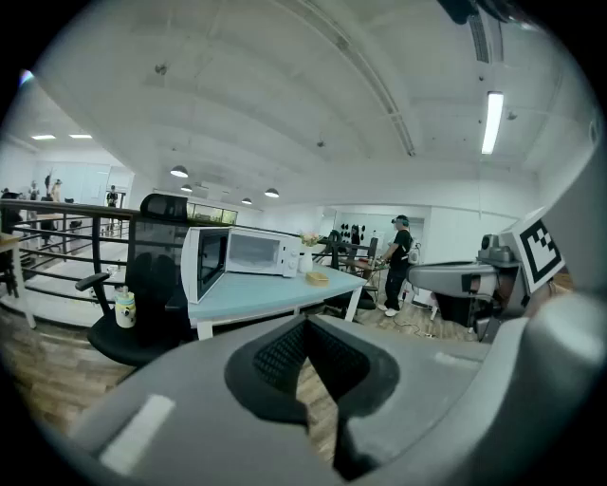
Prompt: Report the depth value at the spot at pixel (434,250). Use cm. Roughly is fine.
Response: approx. 252 cm

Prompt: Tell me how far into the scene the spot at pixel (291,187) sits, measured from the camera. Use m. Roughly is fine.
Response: approx. 4.99 m

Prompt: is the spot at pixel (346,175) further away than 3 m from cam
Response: yes

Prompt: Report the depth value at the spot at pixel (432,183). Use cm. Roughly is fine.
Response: approx. 241 cm

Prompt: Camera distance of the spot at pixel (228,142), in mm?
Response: approx. 3148 mm

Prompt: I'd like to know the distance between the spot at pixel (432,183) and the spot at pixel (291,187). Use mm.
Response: approx. 4257 mm

